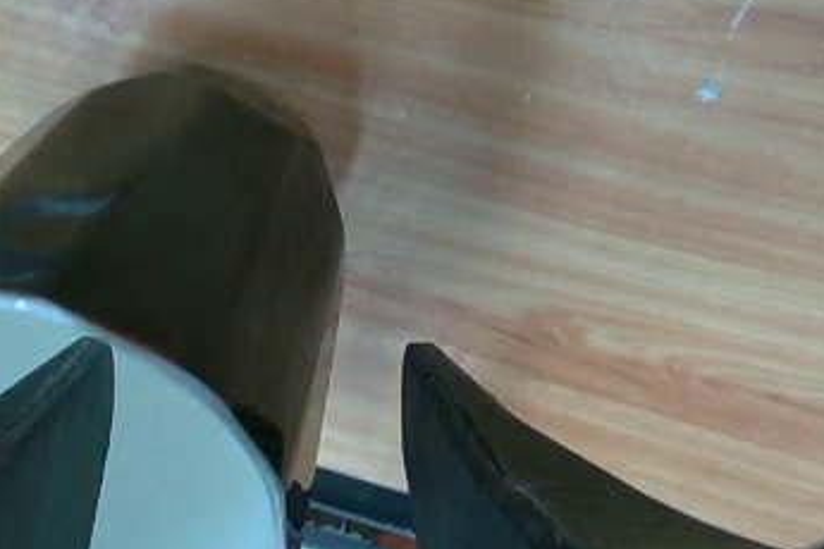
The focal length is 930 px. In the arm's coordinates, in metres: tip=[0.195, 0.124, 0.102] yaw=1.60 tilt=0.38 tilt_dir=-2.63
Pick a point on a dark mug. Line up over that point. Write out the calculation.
Dark mug: pixel (161, 220)
Going straight down, the gripper lands at: (253, 366)
Offset right in the picture ≈ -0.016 m
Offset up in the picture ≈ 0.021 m
Picture right, in the arm's axes = (cos(yaw), sin(yaw)) = (cos(1.60), sin(1.60)) = (-0.029, 1.000)
Picture up, in the arm's axes = (-sin(yaw), cos(yaw)) = (-1.000, -0.029)
Move = offset right × picture right + offset up × picture up = -0.016 × (-0.029, 1.000) + 0.021 × (-1.000, -0.029) = (-0.021, -0.017) m
Target = tip + move = (0.195, 0.124) + (-0.021, -0.017) = (0.174, 0.107) m
Distance to move = √((-0.021)² + (-0.017)²) = 0.027 m
Lined up before the move (within 0.02 m)? 0.027 ≥ 0.02, so no
